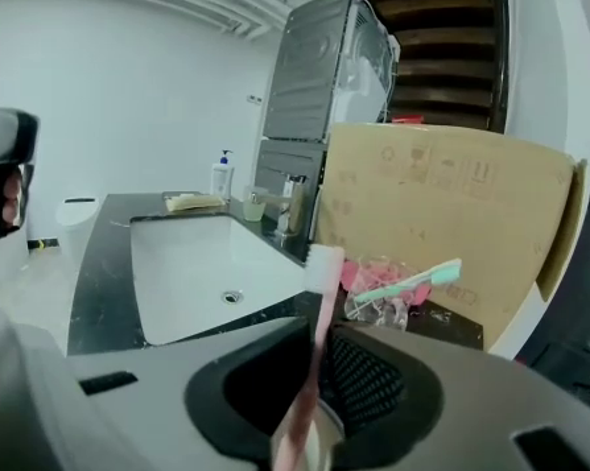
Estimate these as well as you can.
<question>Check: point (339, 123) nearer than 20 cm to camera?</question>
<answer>no</answer>
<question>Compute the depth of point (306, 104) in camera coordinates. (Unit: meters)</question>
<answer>Close to 0.801 m.</answer>
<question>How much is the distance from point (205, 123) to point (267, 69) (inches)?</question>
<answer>It comes to 43.3 in.</answer>
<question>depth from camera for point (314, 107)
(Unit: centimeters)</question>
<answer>Depth: 77.3 cm.</answer>
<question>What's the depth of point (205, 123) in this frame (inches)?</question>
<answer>Somewhere near 81.1 in.</answer>
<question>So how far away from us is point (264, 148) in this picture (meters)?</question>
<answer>Estimated at 1.066 m.</answer>
